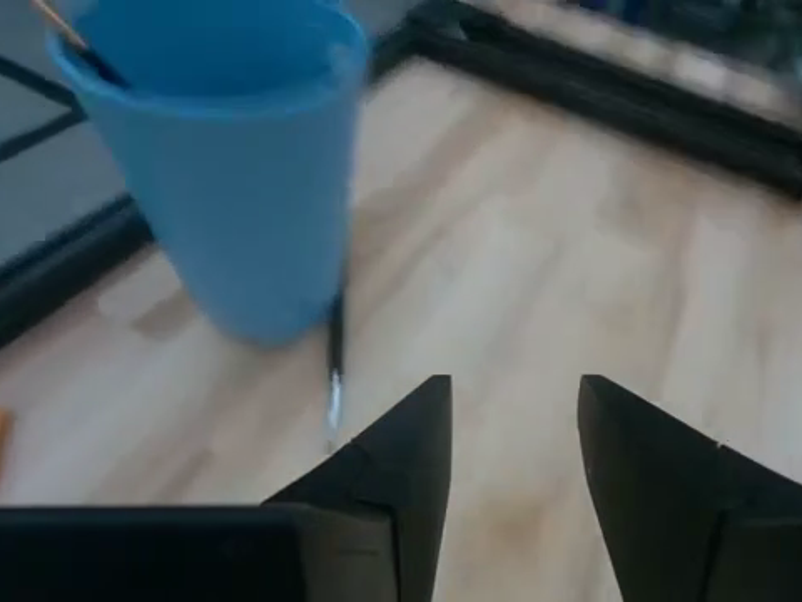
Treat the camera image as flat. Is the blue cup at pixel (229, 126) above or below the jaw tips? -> The blue cup at pixel (229, 126) appears above the jaw tips in the camera image.
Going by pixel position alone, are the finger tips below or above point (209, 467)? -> The finger tips appear above point (209, 467) in the image.
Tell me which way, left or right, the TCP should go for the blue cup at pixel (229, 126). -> For the blue cup, it's left.
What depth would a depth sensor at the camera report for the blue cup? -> I'd estimate 137 millimetres.
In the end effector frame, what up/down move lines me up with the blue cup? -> Nudge it 52 millimetres up.
